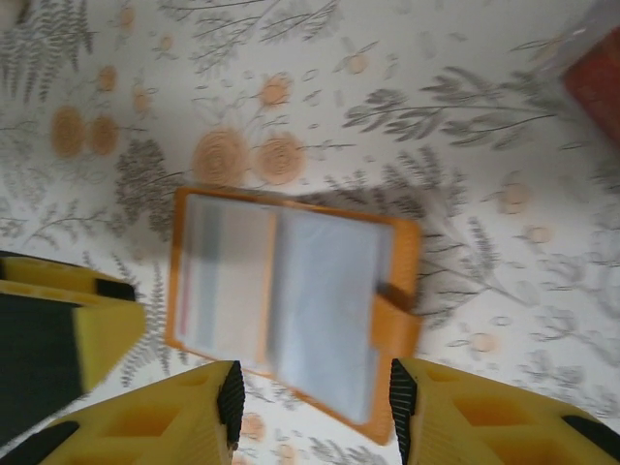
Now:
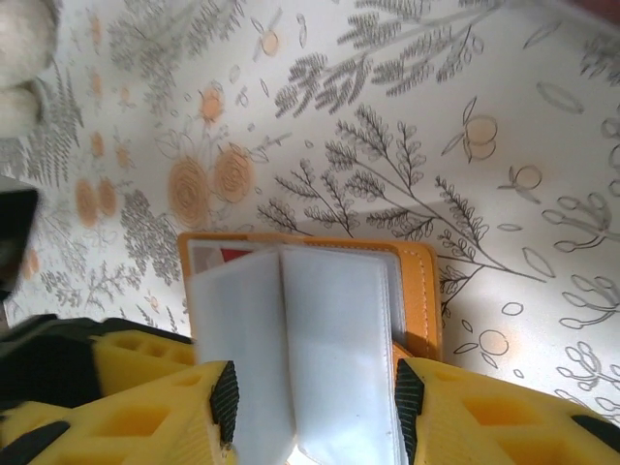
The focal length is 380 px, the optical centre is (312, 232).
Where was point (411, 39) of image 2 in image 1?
[484, 111]
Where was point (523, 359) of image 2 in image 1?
[500, 357]
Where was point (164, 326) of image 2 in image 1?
[145, 280]
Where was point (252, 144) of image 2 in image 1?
[310, 141]
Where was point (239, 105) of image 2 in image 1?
[307, 103]
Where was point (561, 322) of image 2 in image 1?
[531, 335]
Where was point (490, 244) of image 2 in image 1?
[499, 273]
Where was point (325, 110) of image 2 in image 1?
[393, 138]
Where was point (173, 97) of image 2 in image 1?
[231, 69]
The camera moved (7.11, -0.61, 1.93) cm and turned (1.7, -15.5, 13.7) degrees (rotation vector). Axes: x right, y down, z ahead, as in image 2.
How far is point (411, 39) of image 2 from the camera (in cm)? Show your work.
Match in image 1: (484, 111)
Lens distortion: small
With the camera's turn undone = (484, 111) rotated by (-1.7, 15.5, -13.7) degrees = (584, 47)
Parallax in x = 584 − 411 = 173 px
Pixels from centre = 584 − 312 = 272 px
Depth = (focal length × move right − pixels from centre × move ahead) / parallax = (380 × 7.11 − 272 × 1.93) / 173 = (2701.8 − 524.96) / 173 = 2176.84 / 173 = 12.6 cm
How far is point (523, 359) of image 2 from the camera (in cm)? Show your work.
Match in image 1: (500, 357)
Lens distortion: small
With the camera's turn undone = (500, 357) rotated by (-1.7, 15.5, -13.7) degrees = (689, 325)
Parallax in x = 689 − 523 = 166 px
Pixels from centre = 689 − 312 = 377 px
Depth = (focal length × move right − pixels from centre × move ahead) / parallax = (380 × 7.11 − 377 × 1.93) / 166 = (2701.8 − 727.61) / 166 = 1974.19 / 166 = 11.9 cm
